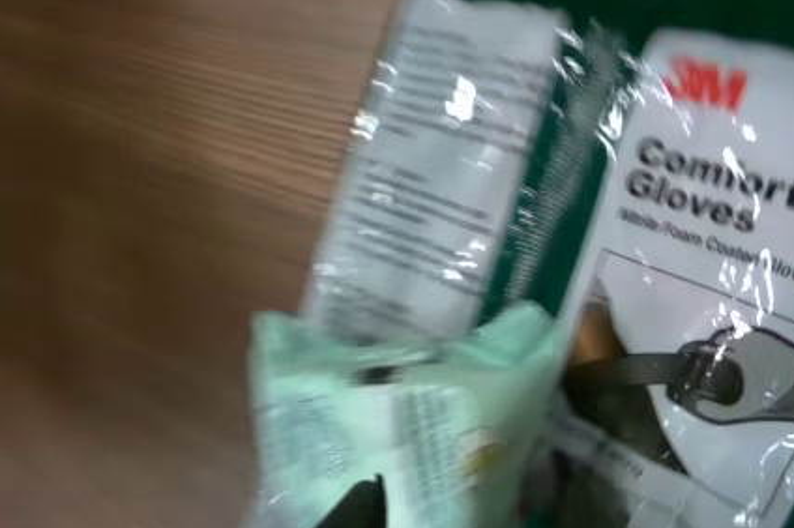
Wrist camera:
How far would the fingers have to move in a straight line to touch the pale green packet at (416, 412)? Report lengths in centimeters. Use a full sentence. -> Measured at the fingertips, my distance to the pale green packet at (416, 412) is 2.6 cm.
Left or right: which way must the jaws travel to line up with the large green packet at (688, 137)? Use a full sentence. -> With the gripper as reference, the large green packet at (688, 137) sits to the right.
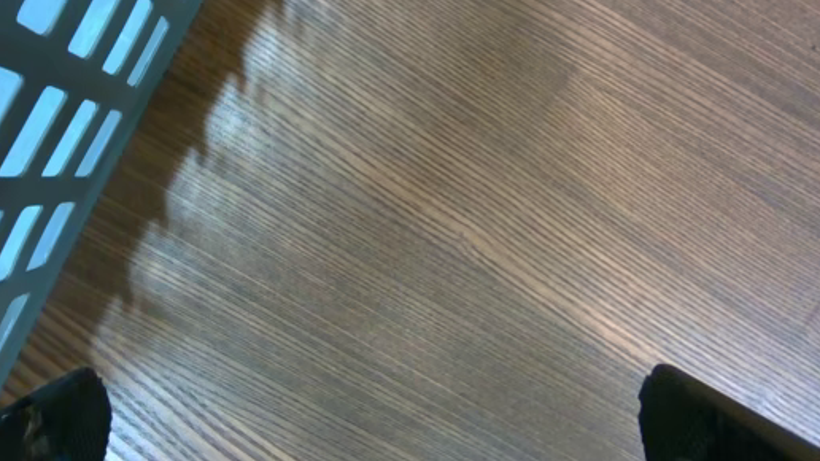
How far would the fingers have to move in a straight line to touch the grey basket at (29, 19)? Report lengths in centimeters. Use a full sentence. -> Measured at the fingertips, my distance to the grey basket is 12.6 cm.
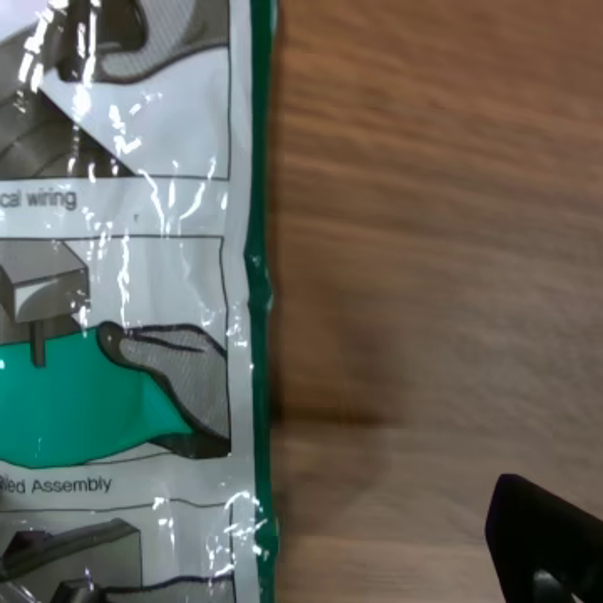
How far would the fingers have to move in a straight line to touch the large green packet at (2, 149)? Report lengths in centimeters. Use a full sentence. -> Measured at the fingertips, my distance to the large green packet at (2, 149) is 7.1 cm.
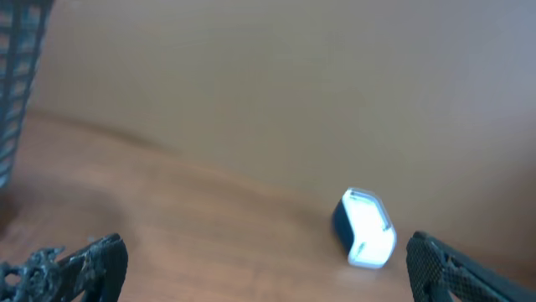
How far would the fingers have to move in a straight line to touch the white barcode scanner? Report lengths in centimeters. Use a full sentence. -> Measured at the fingertips, my distance to the white barcode scanner is 44.4 cm.
